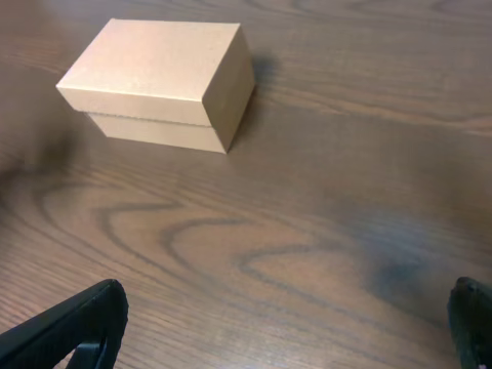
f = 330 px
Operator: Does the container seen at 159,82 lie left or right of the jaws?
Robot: left
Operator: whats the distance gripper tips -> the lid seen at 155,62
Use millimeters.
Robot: 375
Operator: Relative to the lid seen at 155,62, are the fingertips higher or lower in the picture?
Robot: lower
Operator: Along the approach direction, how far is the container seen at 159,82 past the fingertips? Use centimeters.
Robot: 30.9
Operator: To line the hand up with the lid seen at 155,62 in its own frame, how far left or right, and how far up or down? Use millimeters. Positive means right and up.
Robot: -154, 39
